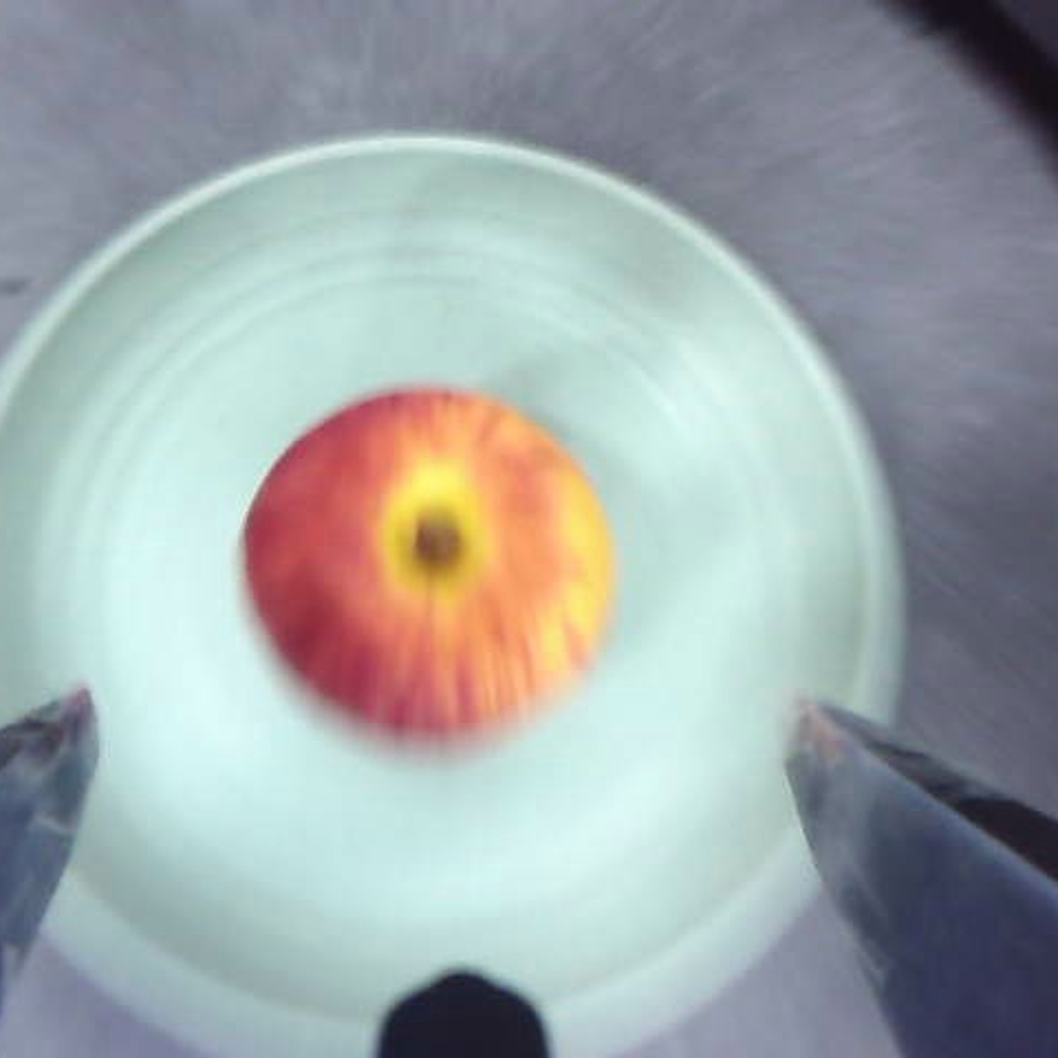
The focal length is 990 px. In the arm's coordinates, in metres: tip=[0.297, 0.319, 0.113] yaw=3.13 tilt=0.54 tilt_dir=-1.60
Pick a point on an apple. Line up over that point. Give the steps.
Apple: pixel (430, 560)
Going straight down, the gripper lands at: (442, 712)
Gap right in the image ~ -0.002 m
Gap up in the image ~ 0.025 m
Image right, in the arm's axes = (cos(yaw), sin(yaw)) = (cos(3.13), sin(3.13)) = (-1.000, 0.012)
Image up, in the arm's axes = (-sin(yaw), cos(yaw)) = (-0.012, -1.000)
Move = gap right * image right + gap up * image up = -0.002 * (-1.000, 0.012) + 0.025 * (-0.012, -1.000) = (0.002, -0.025) m
New position = tip + move = (0.297, 0.319) + (0.002, -0.025) = (0.299, 0.294) m
Distance to move = sqrt(0.002**2 + (-0.025)**2) = 0.025 m
Lined up before the move (within 0.02 m)? 0.025 >= 0.02, so no
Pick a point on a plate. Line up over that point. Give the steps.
Plate: pixel (166, 395)
Going straight down, the gripper lands at: (442, 712)
Gap right in the image ~ -0.067 m
Gap up in the image ~ 0.073 m
Image right, in the arm's axes = (cos(yaw), sin(yaw)) = (cos(3.13), sin(3.13)) = (-1.000, 0.012)
Image up, in the arm's axes = (-sin(yaw), cos(yaw)) = (-0.012, -1.000)
Move = gap right * image right + gap up * image up = -0.067 * (-1.000, 0.012) + 0.073 * (-0.012, -1.000) = (0.066, -0.074) m
New position = tip + move = (0.297, 0.319) + (0.066, -0.074) = (0.363, 0.245) m
Distance to move = sqrt(0.066**2 + (-0.074)**2) = 0.099 m
Lined up before the move (within 0.02 m)? 0.099 >= 0.02, so no
